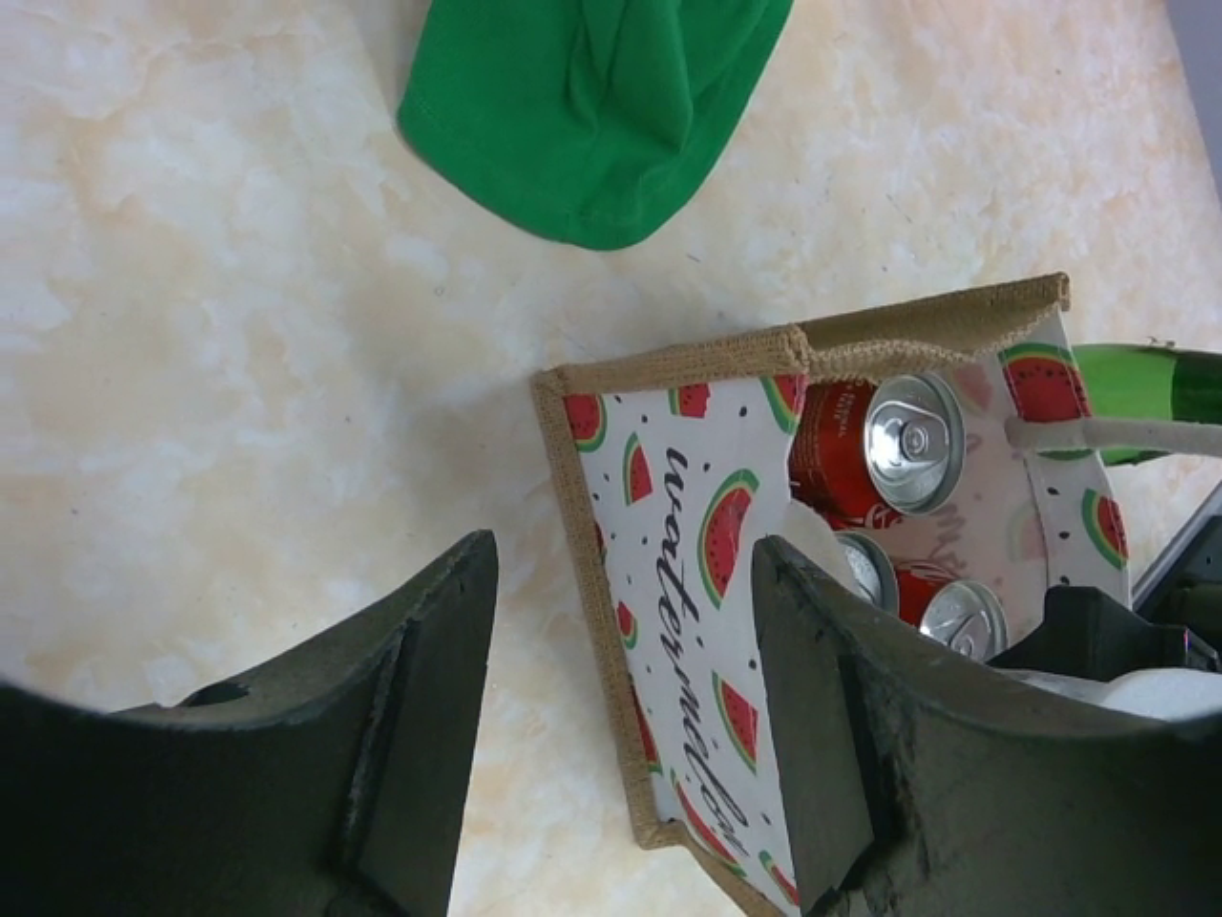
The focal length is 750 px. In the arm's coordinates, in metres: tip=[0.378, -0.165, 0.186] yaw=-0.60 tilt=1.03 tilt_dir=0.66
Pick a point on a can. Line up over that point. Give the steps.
Can: at (871, 568)
Spot straight below the gripper: (441, 538)
Gap right in the picture: about 0.125 m
Gap up in the picture: about -0.010 m
Picture right, in the arm's axes = (cos(yaw), sin(yaw)) = (cos(-0.60), sin(-0.60)) = (0.825, -0.565)
Picture up, in the arm's axes = (-sin(yaw), cos(yaw)) = (0.565, 0.825)
Move = gap right * picture right + gap up * picture up = 0.125 * (0.825, -0.565) + (-0.010) * (0.565, 0.825) = (0.097, -0.079) m
Target = tip + move = (0.378, -0.165) + (0.097, -0.079) = (0.475, -0.244) m
Distance to move = sqrt(0.097^2 + (-0.079)^2) = 0.125 m
Lined up before moving (within 0.02 m)? 0.125 >= 0.02, so no
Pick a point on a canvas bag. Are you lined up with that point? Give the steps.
Canvas bag: at (659, 438)
Spot straight below the gripper: (441, 538)
Gap right in the picture: about 0.056 m
Gap up in the picture: about 0.035 m
Picture right, in the arm's axes = (cos(yaw), sin(yaw)) = (cos(-0.60), sin(-0.60)) = (0.825, -0.565)
Picture up, in the arm's axes = (-sin(yaw), cos(yaw)) = (0.565, 0.825)
Move = gap right * picture right + gap up * picture up = 0.056 * (0.825, -0.565) + 0.035 * (0.565, 0.825) = (0.066, -0.003) m
Target = tip + move = (0.378, -0.165) + (0.066, -0.003) = (0.444, -0.168) m
Distance to move = sqrt(0.066^2 + (-0.003)^2) = 0.066 m
Lined up (within 0.02 m)? 0.066 >= 0.02, so no
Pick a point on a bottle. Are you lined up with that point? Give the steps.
Bottle: at (1142, 383)
Spot straight below the gripper: (441, 538)
Gap right in the picture: about 0.317 m
Gap up in the picture: about 0.073 m
Picture right, in the arm's axes = (cos(yaw), sin(yaw)) = (cos(-0.60), sin(-0.60)) = (0.825, -0.565)
Picture up, in the arm's axes = (-sin(yaw), cos(yaw)) = (0.565, 0.825)
Move = gap right * picture right + gap up * picture up = 0.317 * (0.825, -0.565) + 0.073 * (0.565, 0.825) = (0.303, -0.119) m
Target = tip + move = (0.378, -0.165) + (0.303, -0.119) = (0.681, -0.284) m
Distance to move = sqrt(0.303^2 + (-0.119)^2) = 0.326 m
Lined up (within 0.02 m)? 0.326 >= 0.02, so no
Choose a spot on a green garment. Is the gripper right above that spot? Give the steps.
Green garment: at (579, 115)
Spot straight below the gripper: (441, 538)
Gap right in the picture: about 0.048 m
Gap up in the picture: about 0.174 m
Picture right, in the arm's axes = (cos(yaw), sin(yaw)) = (cos(-0.60), sin(-0.60)) = (0.825, -0.565)
Picture up, in the arm's axes = (-sin(yaw), cos(yaw)) = (0.565, 0.825)
Move = gap right * picture right + gap up * picture up = 0.048 * (0.825, -0.565) + 0.174 * (0.565, 0.825) = (0.138, 0.116) m
Target = tip + move = (0.378, -0.165) + (0.138, 0.116) = (0.516, -0.049) m
Distance to move = sqrt(0.138^2 + 0.116^2) = 0.180 m
Lined up (within 0.02 m)? 0.180 >= 0.02, so no
